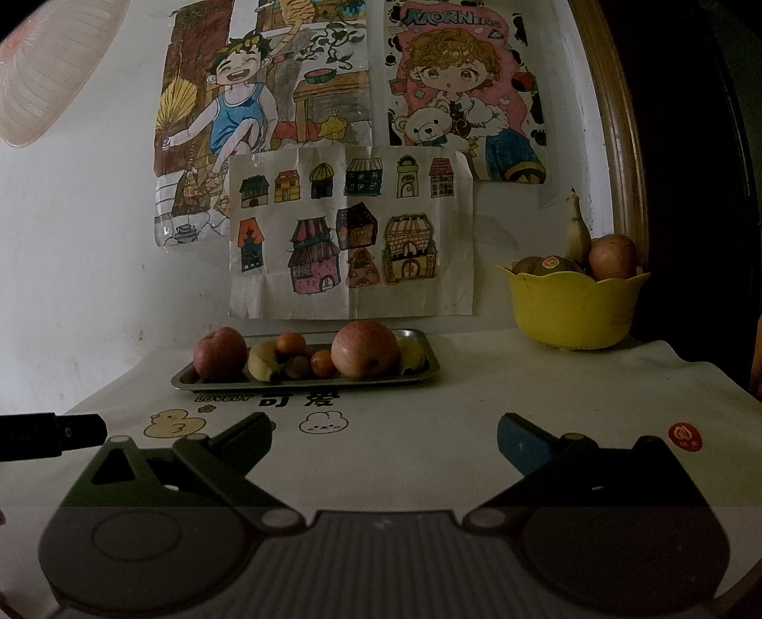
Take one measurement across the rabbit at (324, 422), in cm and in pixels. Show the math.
Real size ≈ 4.2 cm
Edges: (299, 424), (348, 421)
Size in the image = √((348 − 299)² + (424 − 421)²) = 49 px
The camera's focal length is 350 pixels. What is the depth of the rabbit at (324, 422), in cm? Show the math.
Depth = focal length × real size ÷ size in the image = 350 × 4.2 ÷ 49 = 30.0 cm
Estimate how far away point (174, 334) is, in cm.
53.0
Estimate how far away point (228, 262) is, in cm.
51.2
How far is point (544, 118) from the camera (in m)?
0.480
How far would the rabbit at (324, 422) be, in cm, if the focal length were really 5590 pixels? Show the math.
Depth = focal length × real size ÷ size in the image = 5590 × 4.2 ÷ 49 = 479.1 cm
